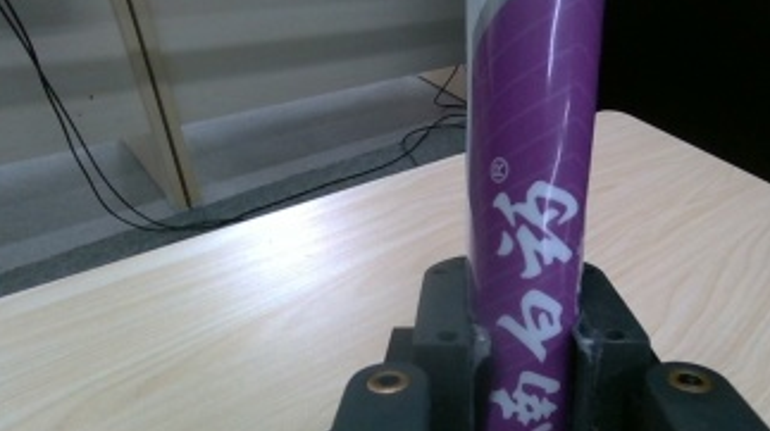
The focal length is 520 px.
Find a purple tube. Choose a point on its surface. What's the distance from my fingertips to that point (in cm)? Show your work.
Where the fingertips would meet: pixel (507, 296), depth: about 11.2 cm
Purple tube: pixel (532, 17), depth: about 7.4 cm
Ahead = object depth - fingertip depth = 7.4 - 11.2 = -3.8 cm
Right of the fingertips: about 0.0 cm
Down from the fingertips: about -4.2 cm
Total distance = sqrt(ahead^2 + right^2 + down^2) = sqrt((-3.8)^2 + 0.0^2 + (-4.2)^2) = 5.7 cm
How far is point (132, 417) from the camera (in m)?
0.252
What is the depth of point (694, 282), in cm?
37.4
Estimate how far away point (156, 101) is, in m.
1.180
